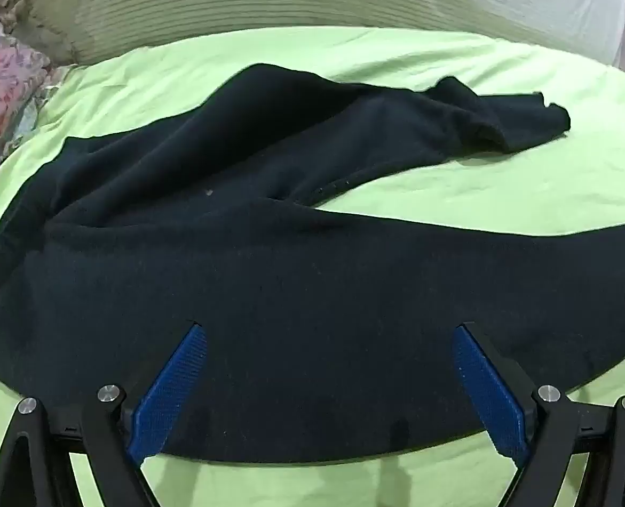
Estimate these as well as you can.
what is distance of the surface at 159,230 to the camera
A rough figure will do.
21 cm
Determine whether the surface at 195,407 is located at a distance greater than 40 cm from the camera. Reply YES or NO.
NO
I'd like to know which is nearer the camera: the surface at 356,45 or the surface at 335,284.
the surface at 335,284
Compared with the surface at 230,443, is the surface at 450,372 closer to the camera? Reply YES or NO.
NO
